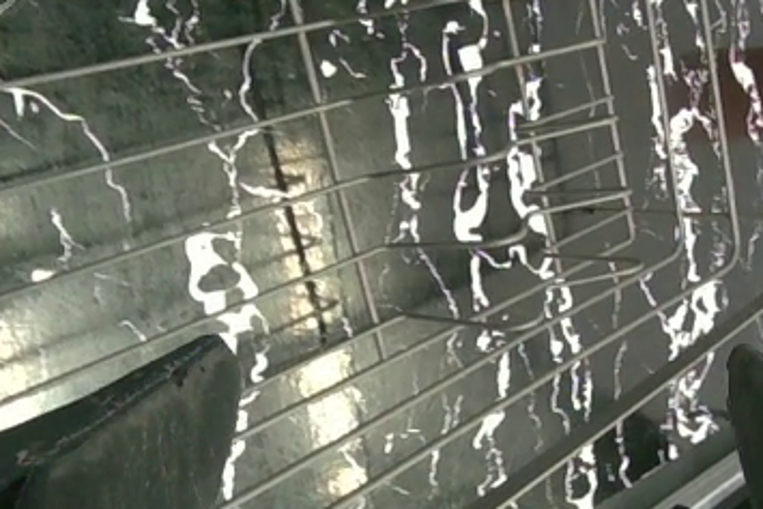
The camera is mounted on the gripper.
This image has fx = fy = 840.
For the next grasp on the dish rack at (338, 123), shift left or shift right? left
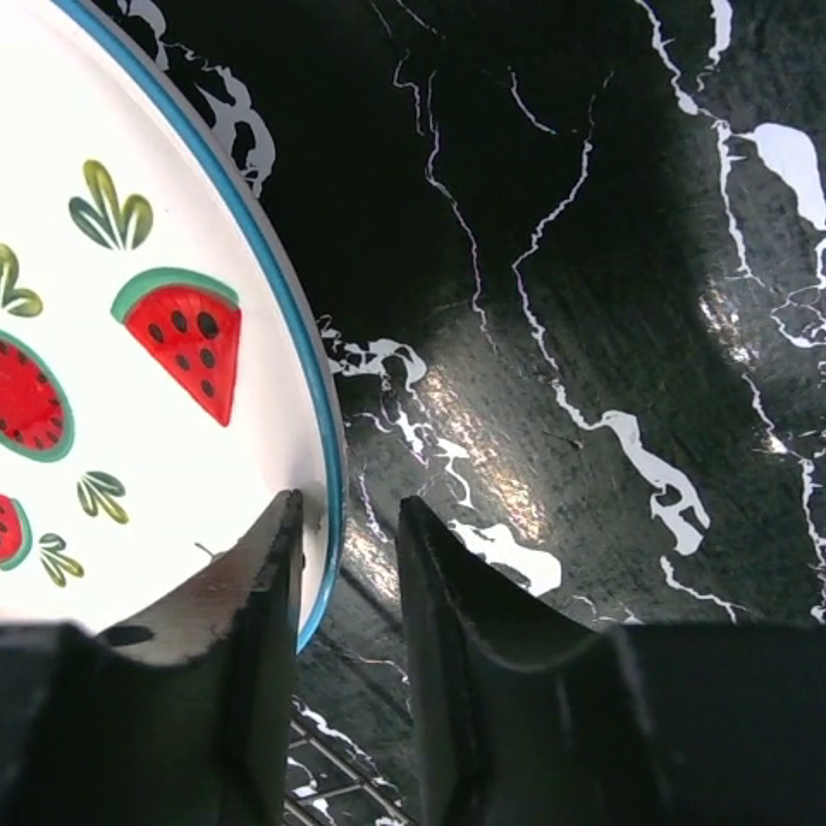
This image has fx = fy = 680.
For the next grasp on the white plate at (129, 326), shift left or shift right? left
